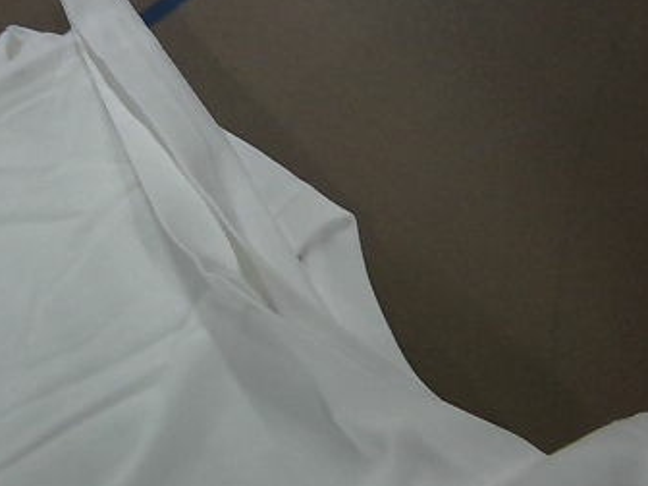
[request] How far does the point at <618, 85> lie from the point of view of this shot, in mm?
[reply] 389 mm
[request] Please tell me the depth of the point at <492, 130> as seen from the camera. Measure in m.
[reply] 0.393 m
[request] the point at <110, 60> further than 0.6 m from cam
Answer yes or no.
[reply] no
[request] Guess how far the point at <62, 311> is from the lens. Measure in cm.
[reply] 39.1 cm
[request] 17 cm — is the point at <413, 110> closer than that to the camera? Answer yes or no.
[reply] no
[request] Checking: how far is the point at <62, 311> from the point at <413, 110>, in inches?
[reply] 7.1 in
